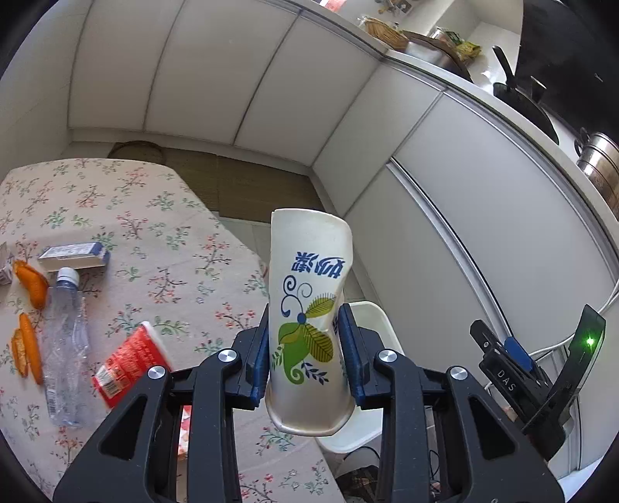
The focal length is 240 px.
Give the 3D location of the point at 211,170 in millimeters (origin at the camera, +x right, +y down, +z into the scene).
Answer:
(-396, -336, 868)

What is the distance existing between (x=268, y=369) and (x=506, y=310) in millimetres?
558

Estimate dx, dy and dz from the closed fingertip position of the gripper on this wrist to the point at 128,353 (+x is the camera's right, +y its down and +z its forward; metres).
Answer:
(-0.160, 0.054, 0.022)

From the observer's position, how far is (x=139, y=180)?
1.103ft

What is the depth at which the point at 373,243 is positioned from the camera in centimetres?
76.6

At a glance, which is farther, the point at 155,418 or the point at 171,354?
the point at 171,354

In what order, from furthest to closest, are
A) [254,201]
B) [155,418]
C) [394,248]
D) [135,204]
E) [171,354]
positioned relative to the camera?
1. [254,201]
2. [394,248]
3. [135,204]
4. [171,354]
5. [155,418]

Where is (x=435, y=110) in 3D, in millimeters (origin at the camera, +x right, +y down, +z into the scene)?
(386, -435, 560)

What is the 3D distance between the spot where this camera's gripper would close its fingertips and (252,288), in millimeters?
222

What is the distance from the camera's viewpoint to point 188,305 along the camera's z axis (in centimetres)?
26.9

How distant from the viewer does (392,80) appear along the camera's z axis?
0.693m

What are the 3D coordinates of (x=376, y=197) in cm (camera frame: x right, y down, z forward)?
(22.5, -18.8, 76.9)

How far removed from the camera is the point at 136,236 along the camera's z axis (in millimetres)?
279

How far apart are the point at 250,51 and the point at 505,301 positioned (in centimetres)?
106.6

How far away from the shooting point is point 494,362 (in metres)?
0.133

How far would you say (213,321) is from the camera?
0.274 metres

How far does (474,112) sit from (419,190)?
301 millimetres

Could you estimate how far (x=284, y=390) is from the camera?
8.1cm

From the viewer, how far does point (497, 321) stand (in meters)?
0.404

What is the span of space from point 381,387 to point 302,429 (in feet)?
0.132

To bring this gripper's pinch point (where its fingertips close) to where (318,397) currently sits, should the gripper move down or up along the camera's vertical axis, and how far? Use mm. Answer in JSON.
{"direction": "down", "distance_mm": 20}

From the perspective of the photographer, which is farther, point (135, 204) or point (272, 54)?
point (272, 54)

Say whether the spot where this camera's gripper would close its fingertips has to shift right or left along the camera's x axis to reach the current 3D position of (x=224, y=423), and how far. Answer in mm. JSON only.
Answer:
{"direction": "left", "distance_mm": 22}

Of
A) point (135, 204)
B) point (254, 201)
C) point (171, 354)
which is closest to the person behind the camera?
point (171, 354)

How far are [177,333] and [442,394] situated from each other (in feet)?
0.897

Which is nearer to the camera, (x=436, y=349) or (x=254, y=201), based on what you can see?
(x=436, y=349)

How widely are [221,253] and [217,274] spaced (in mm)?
40
